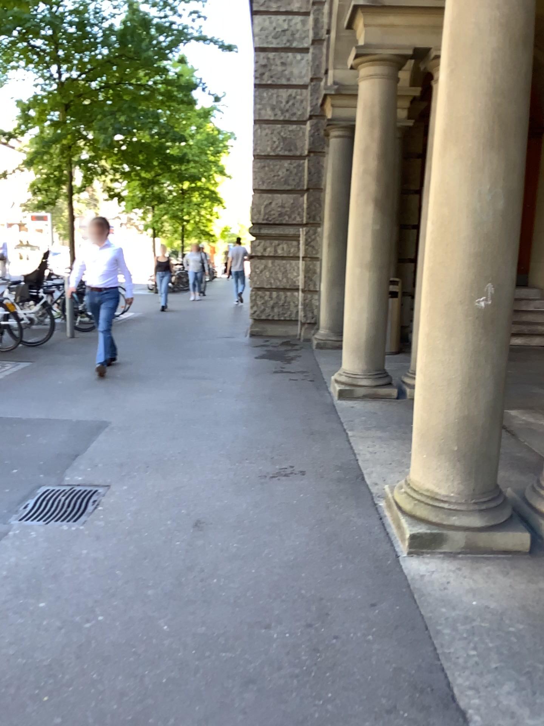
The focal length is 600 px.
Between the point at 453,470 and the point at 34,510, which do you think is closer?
the point at 453,470

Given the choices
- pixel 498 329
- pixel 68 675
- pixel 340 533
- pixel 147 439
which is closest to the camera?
pixel 68 675

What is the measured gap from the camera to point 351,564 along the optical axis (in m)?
2.70

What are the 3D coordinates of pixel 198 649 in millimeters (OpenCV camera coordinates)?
(-268, 1034, 2135)

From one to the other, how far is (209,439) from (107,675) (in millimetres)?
2571

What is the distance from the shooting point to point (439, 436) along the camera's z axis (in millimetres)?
2834

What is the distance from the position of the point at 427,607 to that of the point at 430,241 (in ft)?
5.14

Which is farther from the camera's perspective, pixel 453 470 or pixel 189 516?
pixel 189 516

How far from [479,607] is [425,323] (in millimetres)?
1226

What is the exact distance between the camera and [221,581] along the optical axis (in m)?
2.58

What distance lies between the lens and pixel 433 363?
280 cm

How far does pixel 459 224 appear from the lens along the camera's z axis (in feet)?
8.78

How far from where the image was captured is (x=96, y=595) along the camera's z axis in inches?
97.4

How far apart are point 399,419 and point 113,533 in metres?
2.68

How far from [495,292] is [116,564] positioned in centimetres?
212

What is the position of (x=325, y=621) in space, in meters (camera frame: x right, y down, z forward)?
(0.20, 1.00, 2.29)

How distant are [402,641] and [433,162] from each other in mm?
2008

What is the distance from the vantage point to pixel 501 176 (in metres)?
2.58

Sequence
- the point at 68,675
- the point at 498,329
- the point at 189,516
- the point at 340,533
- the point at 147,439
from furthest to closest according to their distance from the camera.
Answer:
1. the point at 147,439
2. the point at 189,516
3. the point at 340,533
4. the point at 498,329
5. the point at 68,675

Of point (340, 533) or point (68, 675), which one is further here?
point (340, 533)

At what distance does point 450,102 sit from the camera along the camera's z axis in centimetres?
259

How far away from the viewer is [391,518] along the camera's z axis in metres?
2.97

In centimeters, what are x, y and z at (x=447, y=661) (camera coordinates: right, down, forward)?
(61, 104, 206)
